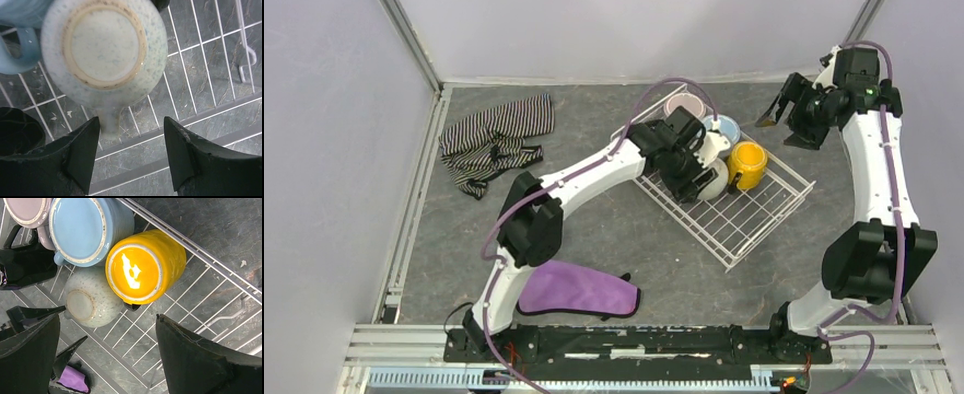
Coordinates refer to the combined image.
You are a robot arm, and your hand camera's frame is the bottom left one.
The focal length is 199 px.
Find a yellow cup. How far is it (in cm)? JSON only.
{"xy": [142, 267], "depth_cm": 22.4}
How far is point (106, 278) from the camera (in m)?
0.28
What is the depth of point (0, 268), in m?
0.32
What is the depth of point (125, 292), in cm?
24.6
